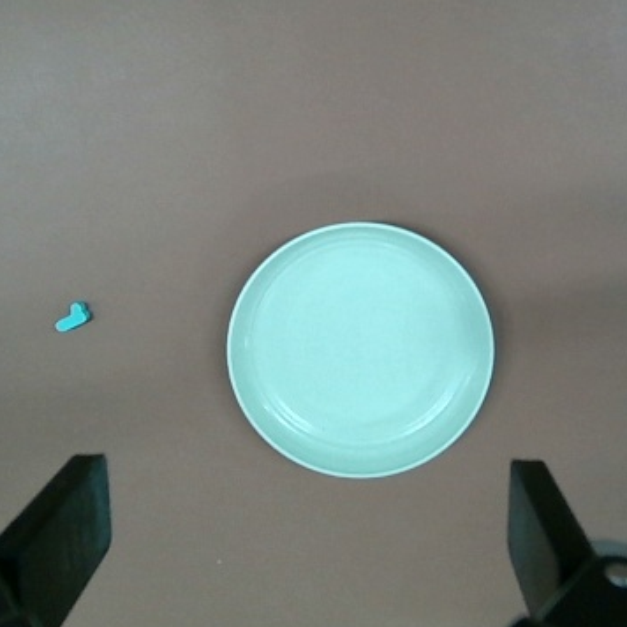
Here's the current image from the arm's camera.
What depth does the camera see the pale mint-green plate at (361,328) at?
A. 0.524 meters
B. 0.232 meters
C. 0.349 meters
A.
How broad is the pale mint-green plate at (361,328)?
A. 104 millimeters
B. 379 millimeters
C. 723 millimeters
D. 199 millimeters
D.
